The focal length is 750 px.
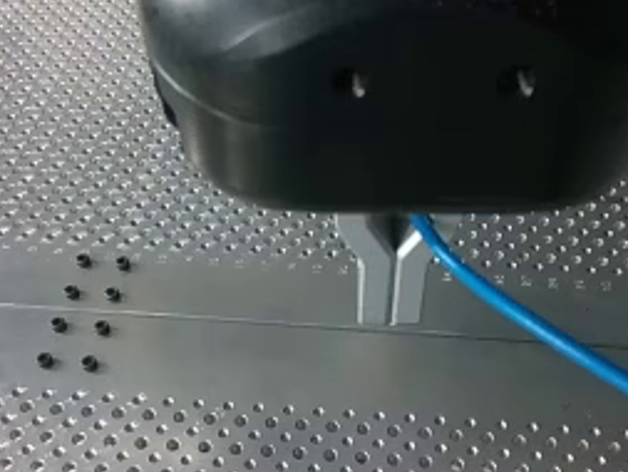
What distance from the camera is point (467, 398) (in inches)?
19.60

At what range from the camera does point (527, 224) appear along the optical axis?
60.8 centimetres

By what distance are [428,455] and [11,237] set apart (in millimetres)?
361

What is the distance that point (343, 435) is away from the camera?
0.480 metres

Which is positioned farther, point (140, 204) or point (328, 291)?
point (140, 204)

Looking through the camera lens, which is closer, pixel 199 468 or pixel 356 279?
pixel 199 468

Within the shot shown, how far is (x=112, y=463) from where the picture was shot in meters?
0.467

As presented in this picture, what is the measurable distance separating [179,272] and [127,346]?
0.074m

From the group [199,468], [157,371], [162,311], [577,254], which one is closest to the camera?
[199,468]

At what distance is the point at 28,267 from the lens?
57.6 cm

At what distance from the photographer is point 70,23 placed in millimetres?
803

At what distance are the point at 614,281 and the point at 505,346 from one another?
0.110 metres

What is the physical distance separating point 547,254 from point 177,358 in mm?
293

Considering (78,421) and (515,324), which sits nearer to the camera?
(78,421)

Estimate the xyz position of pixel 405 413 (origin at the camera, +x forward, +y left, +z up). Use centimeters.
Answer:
(49.0, -6.0, -11.7)

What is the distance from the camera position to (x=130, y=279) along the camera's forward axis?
56.9cm

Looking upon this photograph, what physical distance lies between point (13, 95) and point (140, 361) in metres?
0.336

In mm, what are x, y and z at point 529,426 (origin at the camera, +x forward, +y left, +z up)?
(487, -142, -125)

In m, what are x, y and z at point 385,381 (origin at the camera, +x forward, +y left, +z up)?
(0.507, -0.049, -0.099)

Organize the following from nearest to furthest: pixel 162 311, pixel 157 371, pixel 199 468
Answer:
pixel 199 468, pixel 157 371, pixel 162 311

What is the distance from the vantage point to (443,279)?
22.43 inches

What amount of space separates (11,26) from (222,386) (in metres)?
0.497

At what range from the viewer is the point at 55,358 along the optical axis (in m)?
0.520
